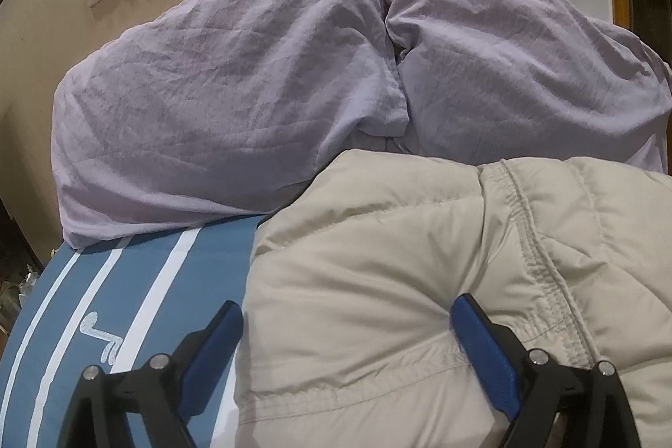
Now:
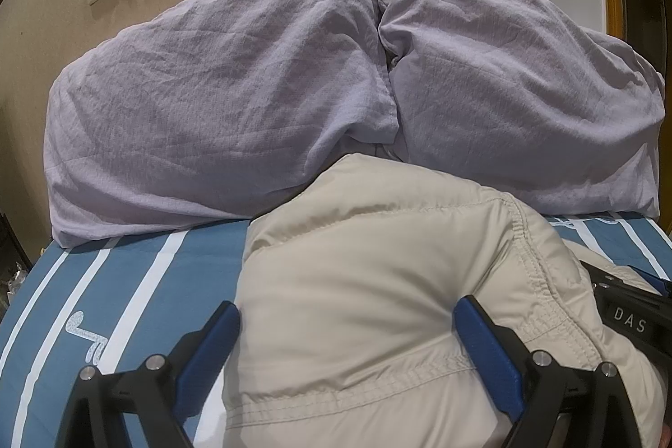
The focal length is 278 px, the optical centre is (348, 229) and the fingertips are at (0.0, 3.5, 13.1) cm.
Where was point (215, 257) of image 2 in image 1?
[228, 254]
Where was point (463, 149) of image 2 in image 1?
[474, 140]
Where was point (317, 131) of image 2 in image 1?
[328, 125]
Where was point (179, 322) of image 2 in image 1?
[193, 319]
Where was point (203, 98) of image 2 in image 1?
[211, 95]
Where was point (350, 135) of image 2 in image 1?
[360, 129]
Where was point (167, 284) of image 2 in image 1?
[181, 282]
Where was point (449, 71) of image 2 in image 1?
[458, 63]
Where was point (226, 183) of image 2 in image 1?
[238, 179]
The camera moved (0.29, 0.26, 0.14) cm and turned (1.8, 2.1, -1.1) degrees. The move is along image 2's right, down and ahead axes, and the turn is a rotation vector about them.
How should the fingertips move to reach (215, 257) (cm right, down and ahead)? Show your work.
In image 1: (228, 254)
Lens distortion: small
Corrected for the turn = (228, 254) rotated by (-1.8, -2.1, 1.1) degrees = (215, 261)
Parallax in y = 261 - 257 = 4 px, too small to triangulate
Estimated depth ≈ 26.9 cm
Right of the camera ≈ -14.0 cm
Down from the camera ≈ 3.0 cm
From the fingertips = (right, down, depth) - fingertips = (-14.0, 3.0, 26.9) - (0.0, 3.5, 13.1) = (-14.0, -0.5, 13.8) cm
Between the fingers? no
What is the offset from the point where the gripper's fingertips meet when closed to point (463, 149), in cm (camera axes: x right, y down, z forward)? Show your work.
In image 1: (474, 140)
Lens distortion: too large to triangulate
Estimated depth ≈ 27.3 cm
Right of the camera ≈ 12.5 cm
Down from the camera ≈ -8.7 cm
From the fingertips = (right, down, depth) - fingertips = (12.5, -8.7, 27.3) - (0.0, 3.5, 13.1) = (12.5, -12.2, 14.2) cm
Between the fingers? no
